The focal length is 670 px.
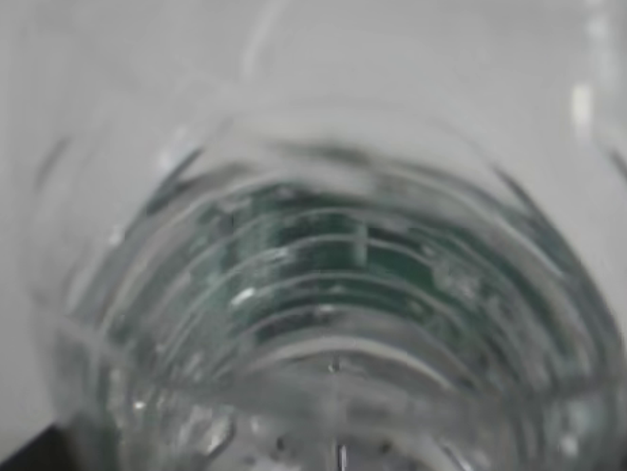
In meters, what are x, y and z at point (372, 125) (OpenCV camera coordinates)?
(0.023, -0.042, 0.253)

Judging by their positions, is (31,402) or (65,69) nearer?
(31,402)

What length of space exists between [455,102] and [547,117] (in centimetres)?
3.7

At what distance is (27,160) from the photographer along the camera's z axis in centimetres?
22.6

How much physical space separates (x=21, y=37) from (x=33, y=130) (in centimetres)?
6.8

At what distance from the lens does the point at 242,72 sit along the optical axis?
0.884ft

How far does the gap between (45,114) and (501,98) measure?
0.18 m

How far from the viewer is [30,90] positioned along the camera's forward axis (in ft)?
0.81

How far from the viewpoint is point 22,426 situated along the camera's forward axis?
0.16m

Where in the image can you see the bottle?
(334,288)

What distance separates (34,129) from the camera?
0.769 ft

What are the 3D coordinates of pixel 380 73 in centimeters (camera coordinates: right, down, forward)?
(2.8, -6.8, 27.5)

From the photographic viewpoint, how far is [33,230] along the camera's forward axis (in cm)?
21.1

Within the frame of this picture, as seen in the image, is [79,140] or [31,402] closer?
[31,402]

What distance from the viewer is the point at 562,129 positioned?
0.861 feet

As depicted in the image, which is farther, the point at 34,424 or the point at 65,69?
the point at 65,69

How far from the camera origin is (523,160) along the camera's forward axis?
250mm

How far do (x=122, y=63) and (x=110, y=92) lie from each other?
0.02 metres
